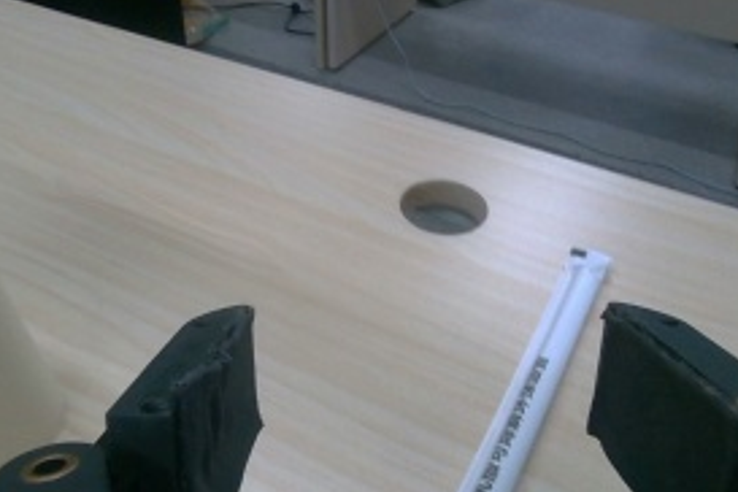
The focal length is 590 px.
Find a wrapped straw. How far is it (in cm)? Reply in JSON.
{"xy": [523, 423], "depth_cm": 23.7}
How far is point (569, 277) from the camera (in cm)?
30.0
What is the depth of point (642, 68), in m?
1.852
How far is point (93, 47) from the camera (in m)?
0.450
